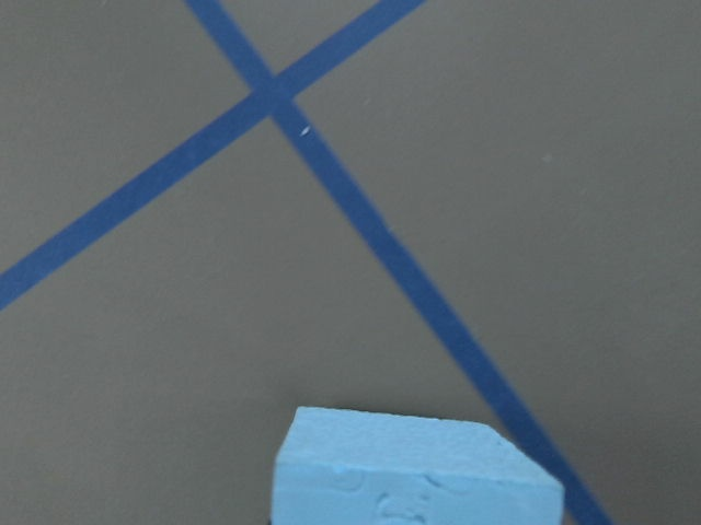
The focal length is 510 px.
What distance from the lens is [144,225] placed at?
17.3 centimetres

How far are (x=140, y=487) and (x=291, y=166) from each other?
0.385 ft

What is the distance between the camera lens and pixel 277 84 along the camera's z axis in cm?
17.9

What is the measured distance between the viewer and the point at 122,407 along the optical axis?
167 millimetres

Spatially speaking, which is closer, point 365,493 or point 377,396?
point 365,493

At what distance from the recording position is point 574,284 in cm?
17.6

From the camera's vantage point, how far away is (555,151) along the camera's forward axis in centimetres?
18.0

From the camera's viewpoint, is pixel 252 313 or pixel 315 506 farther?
pixel 252 313

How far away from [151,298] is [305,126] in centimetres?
7.9

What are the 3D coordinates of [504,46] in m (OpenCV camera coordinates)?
(0.055, -0.079, 0.183)

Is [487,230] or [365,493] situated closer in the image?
[365,493]

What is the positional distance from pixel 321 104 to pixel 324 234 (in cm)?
4.6

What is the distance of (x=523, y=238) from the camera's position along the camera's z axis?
17.7 cm

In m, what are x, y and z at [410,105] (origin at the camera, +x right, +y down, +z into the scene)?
(0.021, -0.056, 0.180)

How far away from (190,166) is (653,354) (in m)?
0.172

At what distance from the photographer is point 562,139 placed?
0.181 metres

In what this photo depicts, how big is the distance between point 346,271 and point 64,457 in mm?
110

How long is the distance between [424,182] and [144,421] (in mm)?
124

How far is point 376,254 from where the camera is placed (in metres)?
0.175

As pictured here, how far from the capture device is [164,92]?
0.177m

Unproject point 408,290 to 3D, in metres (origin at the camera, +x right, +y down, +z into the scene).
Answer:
(0.020, 0.009, 0.174)
